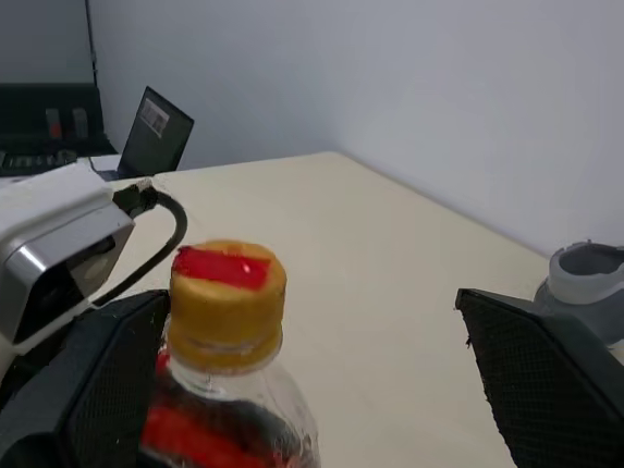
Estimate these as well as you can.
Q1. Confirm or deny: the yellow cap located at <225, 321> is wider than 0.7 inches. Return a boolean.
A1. True

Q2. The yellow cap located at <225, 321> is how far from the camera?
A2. Somewhere near 10.2 centimeters.

